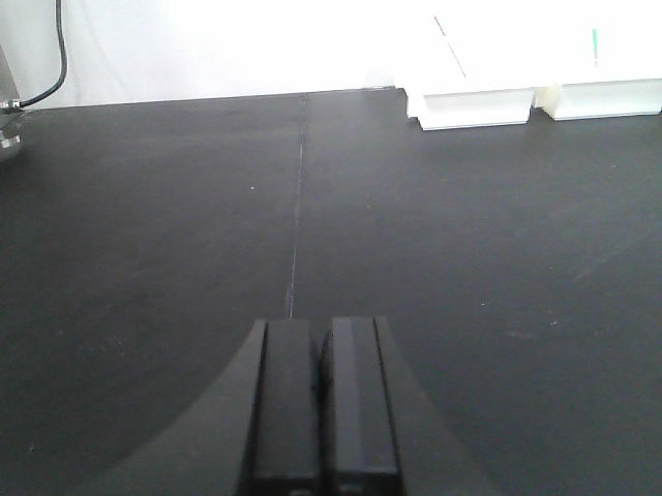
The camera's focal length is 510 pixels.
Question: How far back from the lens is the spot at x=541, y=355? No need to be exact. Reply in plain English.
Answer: About 0.31 metres.

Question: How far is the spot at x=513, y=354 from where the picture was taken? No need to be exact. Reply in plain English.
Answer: That's 0.31 metres.

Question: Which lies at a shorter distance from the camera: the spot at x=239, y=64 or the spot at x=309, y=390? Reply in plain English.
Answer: It's the spot at x=309, y=390.

